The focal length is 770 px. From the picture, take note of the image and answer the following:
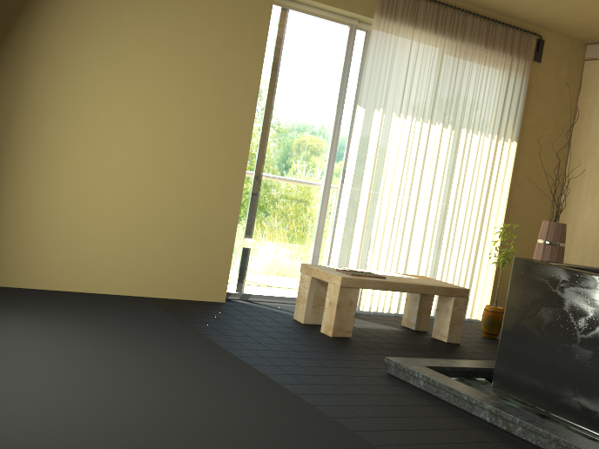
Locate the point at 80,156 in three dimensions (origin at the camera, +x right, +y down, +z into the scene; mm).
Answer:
(-1436, -448, 5002)

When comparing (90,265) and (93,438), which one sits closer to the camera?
(93,438)

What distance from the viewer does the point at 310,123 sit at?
6.04 m

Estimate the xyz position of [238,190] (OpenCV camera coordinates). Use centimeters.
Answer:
(-45, -24, 561)

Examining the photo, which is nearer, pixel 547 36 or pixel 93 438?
pixel 93 438

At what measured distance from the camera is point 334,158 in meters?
6.19

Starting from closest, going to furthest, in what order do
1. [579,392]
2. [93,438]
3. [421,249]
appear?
1. [93,438]
2. [579,392]
3. [421,249]

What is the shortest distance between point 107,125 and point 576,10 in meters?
3.80

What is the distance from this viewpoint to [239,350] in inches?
166

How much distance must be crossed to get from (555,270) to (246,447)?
193cm

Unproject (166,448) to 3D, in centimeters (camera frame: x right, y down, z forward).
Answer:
(-45, 75, 259)

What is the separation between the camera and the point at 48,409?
277 centimetres

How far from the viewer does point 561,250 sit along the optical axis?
6.24 metres

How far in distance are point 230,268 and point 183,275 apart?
1.21 feet

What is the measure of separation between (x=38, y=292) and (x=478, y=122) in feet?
12.7

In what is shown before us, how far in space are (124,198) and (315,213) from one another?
165 centimetres

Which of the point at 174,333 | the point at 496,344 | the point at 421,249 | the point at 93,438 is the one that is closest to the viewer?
the point at 93,438

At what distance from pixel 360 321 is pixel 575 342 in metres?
2.29

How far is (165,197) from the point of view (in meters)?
5.33

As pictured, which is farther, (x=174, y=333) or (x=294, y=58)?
(x=294, y=58)

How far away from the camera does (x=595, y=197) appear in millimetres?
6979

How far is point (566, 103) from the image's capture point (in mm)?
7194

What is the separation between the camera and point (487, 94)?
6655mm
